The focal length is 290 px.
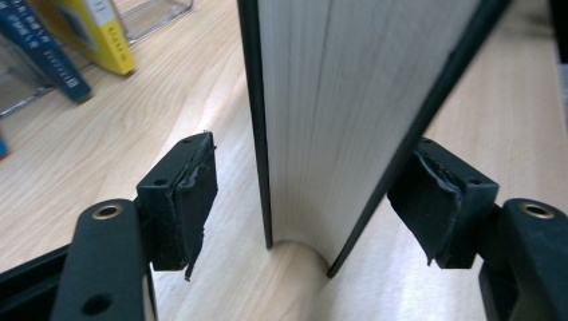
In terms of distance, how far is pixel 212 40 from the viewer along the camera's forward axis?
0.860 ft

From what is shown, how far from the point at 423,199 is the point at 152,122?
181mm

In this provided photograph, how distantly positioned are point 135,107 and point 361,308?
0.194 m

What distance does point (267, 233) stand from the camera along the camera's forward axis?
138 mm

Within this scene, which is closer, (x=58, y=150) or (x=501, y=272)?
(x=501, y=272)

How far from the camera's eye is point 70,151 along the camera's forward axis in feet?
0.610

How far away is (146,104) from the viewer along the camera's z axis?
0.212 m

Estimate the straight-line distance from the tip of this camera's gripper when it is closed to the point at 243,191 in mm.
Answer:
68

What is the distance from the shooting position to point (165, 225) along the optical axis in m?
0.073

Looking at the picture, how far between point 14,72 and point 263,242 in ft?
0.810

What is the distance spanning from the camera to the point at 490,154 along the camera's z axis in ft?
0.610

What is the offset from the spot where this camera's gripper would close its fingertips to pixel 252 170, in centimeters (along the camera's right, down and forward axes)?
(-2.9, 0.4, 6.6)

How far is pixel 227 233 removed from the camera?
0.505ft

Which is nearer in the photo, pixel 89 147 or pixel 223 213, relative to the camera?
pixel 223 213

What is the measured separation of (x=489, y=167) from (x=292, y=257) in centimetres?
13.6

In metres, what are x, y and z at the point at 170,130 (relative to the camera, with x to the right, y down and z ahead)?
(-0.077, -0.021, 0.198)

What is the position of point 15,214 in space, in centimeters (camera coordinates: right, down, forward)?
(-14.9, 3.0, 16.0)

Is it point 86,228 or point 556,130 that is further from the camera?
point 556,130

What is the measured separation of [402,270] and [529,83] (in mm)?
198

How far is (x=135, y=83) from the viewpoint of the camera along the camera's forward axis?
227mm

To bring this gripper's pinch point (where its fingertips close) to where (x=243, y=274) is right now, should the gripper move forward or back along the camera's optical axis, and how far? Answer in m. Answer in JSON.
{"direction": "forward", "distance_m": 0.030}

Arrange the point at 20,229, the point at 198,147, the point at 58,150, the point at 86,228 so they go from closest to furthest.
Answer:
1. the point at 86,228
2. the point at 198,147
3. the point at 20,229
4. the point at 58,150

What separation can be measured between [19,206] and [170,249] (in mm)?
147

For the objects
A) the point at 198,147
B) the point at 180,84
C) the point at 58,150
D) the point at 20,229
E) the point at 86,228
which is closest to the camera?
the point at 86,228

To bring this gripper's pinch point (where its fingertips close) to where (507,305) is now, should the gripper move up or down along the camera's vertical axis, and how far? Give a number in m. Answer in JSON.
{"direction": "down", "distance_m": 0.029}

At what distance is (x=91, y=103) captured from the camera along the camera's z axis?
21.3 cm

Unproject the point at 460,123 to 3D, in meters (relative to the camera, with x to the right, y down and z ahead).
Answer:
(0.123, -0.026, 0.202)
